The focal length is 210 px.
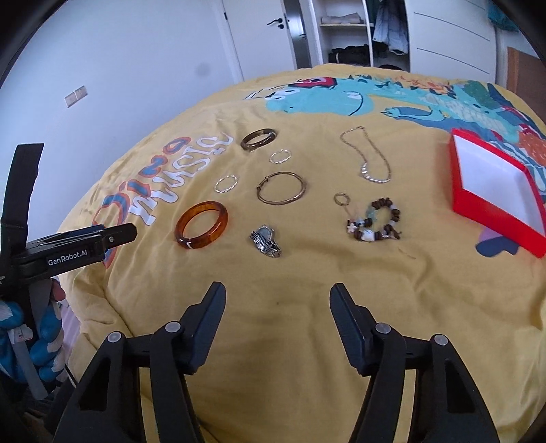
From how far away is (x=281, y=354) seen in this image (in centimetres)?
15.1

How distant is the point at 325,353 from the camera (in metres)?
0.15

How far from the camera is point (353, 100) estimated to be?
485mm

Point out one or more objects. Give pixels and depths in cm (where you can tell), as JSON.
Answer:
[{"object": "open red box", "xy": [494, 187]}, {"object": "beaded bracelet", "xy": [378, 220]}, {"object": "silver brooch", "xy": [266, 240], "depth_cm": 22.9}]

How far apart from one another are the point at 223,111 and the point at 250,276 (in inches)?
23.22

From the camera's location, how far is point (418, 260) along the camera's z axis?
0.584ft

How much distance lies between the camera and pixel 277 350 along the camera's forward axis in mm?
154

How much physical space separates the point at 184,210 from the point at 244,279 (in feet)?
0.52

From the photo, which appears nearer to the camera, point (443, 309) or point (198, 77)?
point (443, 309)

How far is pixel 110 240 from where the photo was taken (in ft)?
0.47

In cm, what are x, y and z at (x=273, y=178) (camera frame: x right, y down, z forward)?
(-0.7, -8.1, 30.9)

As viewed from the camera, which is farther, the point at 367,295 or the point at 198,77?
the point at 198,77

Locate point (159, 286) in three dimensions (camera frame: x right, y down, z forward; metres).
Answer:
(-0.137, 0.063, 0.210)

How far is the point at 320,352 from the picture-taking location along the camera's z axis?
0.483 ft

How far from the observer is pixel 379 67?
128.9cm

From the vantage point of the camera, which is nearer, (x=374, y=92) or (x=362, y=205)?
(x=362, y=205)

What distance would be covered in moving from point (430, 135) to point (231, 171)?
399 millimetres

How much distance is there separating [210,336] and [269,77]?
4.193 feet
